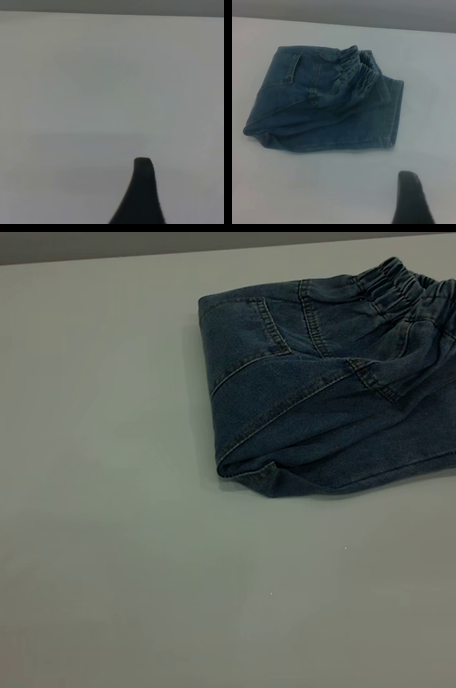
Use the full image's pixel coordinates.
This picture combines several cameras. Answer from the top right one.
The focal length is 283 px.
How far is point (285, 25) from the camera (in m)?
0.782
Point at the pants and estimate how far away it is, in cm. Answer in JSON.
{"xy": [327, 108], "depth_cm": 51.2}
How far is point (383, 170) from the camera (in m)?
0.489
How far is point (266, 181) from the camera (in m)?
0.483
